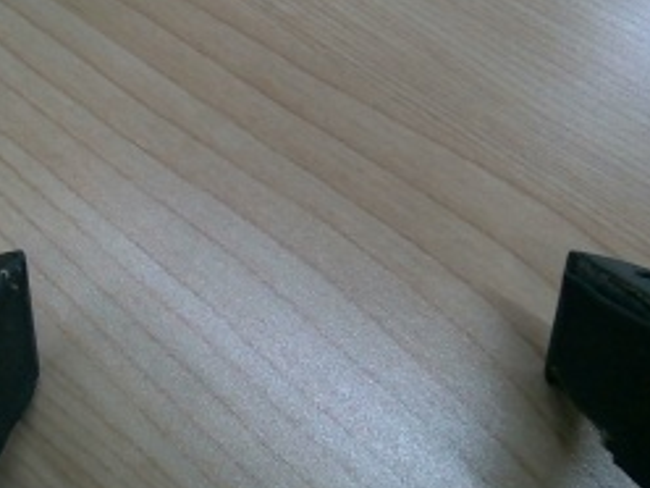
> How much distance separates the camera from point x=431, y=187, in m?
About 0.121 m.
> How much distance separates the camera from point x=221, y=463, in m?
About 0.091 m.
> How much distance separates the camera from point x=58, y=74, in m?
About 0.123 m.
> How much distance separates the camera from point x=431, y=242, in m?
About 0.115 m.
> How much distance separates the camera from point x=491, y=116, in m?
About 0.131 m.
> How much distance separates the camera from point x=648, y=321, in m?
About 0.071 m.
